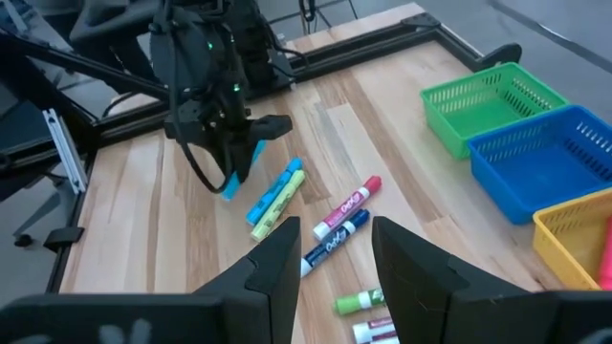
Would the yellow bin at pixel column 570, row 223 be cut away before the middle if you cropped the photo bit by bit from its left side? no
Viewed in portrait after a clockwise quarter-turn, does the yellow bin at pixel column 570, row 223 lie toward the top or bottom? bottom
